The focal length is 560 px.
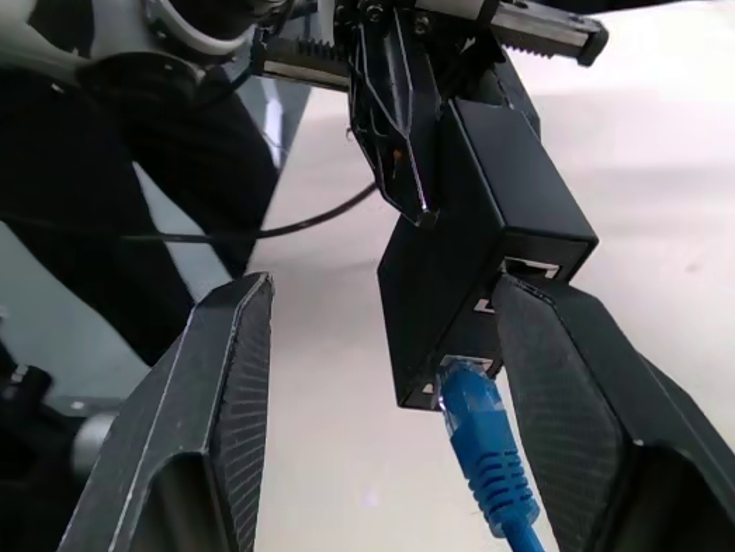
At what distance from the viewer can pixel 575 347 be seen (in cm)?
7.1

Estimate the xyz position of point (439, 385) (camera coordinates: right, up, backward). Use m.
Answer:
(0.016, -0.024, -0.126)

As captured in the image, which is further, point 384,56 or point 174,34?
point 174,34

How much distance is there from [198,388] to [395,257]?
83mm

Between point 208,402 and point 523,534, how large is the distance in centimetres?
6.7

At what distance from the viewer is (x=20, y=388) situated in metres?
0.496

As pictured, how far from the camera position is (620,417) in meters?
0.063

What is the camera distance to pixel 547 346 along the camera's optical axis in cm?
7.9

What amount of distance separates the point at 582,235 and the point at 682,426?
0.148ft

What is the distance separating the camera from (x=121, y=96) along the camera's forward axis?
29.4 centimetres

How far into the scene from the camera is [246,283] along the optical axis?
0.290 ft

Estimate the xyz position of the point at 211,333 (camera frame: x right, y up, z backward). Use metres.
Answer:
(-0.021, -0.008, -0.074)

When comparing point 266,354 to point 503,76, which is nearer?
point 266,354

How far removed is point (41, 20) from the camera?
0.251 metres

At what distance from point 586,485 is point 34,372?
1.883 ft

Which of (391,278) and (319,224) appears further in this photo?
(319,224)

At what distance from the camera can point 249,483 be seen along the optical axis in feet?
0.236

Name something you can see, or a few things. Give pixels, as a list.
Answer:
- blue Ethernet cable (492, 462)
